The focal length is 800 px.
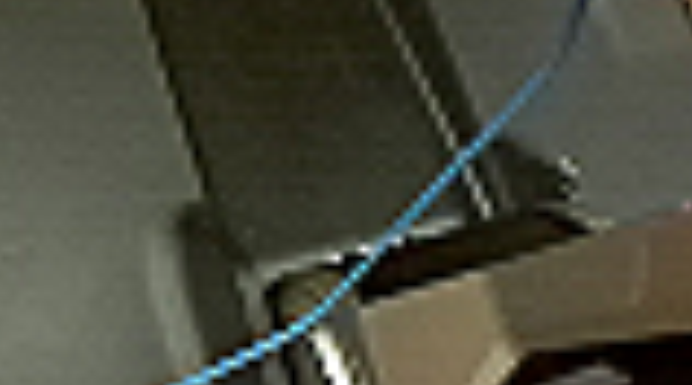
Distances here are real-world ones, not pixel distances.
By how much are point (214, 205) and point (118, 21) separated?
0.119 m

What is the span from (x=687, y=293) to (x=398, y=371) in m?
0.135

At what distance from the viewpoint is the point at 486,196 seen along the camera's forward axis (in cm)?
51.6

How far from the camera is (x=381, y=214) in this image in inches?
19.49

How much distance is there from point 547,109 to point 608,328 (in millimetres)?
323

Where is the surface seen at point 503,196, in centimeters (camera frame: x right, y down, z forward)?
(9.8, 0.3, 50.9)

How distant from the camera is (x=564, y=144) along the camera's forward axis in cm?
53.6

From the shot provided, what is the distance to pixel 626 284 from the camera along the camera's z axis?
0.227 meters

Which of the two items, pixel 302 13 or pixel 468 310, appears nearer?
pixel 468 310

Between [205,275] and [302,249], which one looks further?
[302,249]

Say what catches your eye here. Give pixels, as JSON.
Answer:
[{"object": "blue cable", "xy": [416, 223]}]

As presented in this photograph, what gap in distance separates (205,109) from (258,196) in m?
0.066

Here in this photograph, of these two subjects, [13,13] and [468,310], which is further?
[13,13]

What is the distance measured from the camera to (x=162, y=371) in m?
0.388

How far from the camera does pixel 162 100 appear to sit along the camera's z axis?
442 millimetres

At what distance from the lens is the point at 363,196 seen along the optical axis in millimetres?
496

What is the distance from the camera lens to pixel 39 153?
411 mm

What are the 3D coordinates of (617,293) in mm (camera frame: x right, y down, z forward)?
(76, 29, 230)
